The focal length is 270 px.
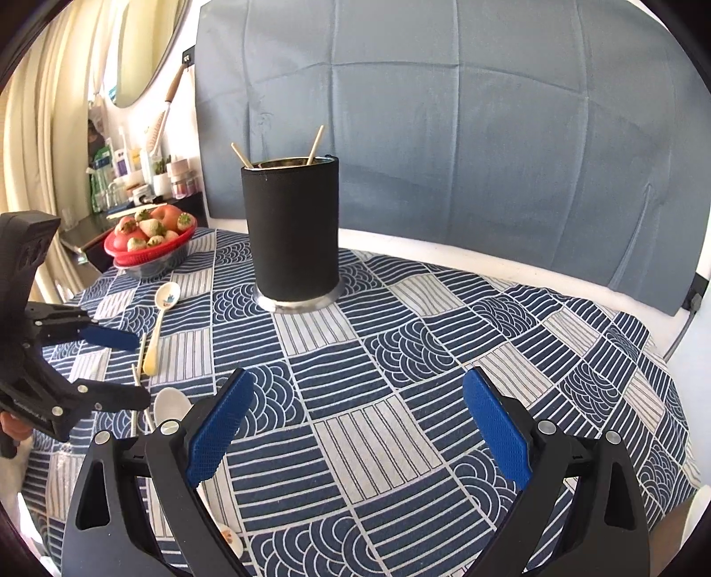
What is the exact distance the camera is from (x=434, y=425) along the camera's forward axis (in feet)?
0.631

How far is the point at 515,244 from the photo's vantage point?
39.3 cm

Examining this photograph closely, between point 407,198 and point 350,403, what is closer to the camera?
point 350,403

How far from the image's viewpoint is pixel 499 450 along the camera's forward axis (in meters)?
0.071

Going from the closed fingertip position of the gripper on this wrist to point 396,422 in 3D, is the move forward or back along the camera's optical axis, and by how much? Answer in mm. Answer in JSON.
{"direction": "forward", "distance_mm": 66}

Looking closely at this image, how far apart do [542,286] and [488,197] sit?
16.4cm

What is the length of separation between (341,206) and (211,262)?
25.1cm

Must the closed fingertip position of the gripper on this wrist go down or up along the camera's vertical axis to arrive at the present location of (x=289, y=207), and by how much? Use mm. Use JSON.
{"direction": "up", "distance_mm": 120}

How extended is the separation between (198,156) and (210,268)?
376 mm

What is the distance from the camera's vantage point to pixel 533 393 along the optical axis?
8.17 inches

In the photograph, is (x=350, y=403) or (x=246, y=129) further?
(x=246, y=129)

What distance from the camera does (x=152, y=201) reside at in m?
0.541

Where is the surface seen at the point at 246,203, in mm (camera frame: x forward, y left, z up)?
(263, 114, 98)

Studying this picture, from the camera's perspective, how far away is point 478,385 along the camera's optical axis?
96 millimetres

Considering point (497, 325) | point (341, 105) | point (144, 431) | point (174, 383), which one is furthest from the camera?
point (341, 105)

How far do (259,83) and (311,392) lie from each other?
21.42 inches

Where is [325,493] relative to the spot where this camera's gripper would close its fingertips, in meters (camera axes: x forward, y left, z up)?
(0.018, 0.020, -0.096)

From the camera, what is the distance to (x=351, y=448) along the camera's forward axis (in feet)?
0.583

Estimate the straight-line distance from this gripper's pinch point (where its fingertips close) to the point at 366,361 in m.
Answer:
0.124

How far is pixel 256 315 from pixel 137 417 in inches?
7.03

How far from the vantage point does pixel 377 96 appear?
347mm

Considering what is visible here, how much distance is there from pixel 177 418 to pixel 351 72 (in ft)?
1.656

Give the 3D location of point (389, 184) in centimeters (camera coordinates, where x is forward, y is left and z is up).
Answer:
(42.5, -5.8, 18.3)

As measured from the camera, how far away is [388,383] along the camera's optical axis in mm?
228

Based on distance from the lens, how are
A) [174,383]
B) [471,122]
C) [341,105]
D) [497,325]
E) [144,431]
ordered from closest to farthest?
[144,431]
[174,383]
[497,325]
[471,122]
[341,105]

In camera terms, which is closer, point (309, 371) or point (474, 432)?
point (474, 432)

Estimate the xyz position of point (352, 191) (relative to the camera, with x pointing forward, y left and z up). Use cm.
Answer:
(45.8, 0.4, 18.3)
